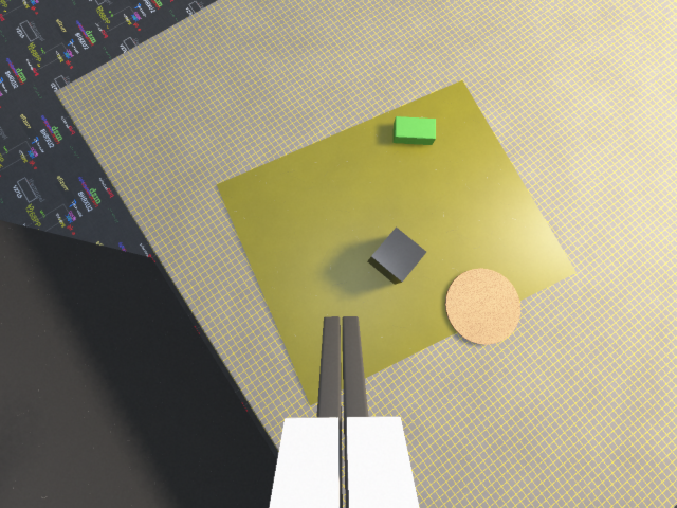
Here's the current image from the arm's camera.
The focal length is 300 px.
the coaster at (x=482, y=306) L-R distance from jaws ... 18 cm right
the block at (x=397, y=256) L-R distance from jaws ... 7 cm right
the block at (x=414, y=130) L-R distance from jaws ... 10 cm right
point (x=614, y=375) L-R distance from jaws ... 34 cm right
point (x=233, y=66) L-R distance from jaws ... 15 cm left
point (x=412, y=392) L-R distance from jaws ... 9 cm right
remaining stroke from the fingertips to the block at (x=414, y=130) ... 29 cm
